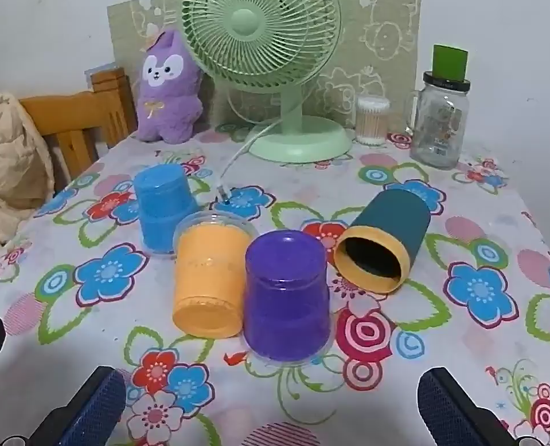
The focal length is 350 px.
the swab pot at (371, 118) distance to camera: 0.556m.
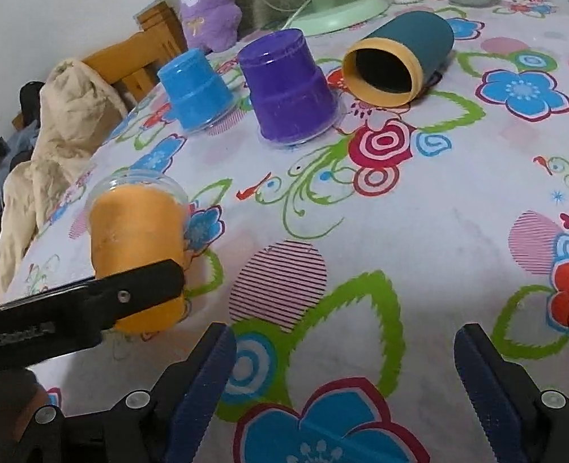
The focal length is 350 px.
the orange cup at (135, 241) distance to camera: 0.182m.
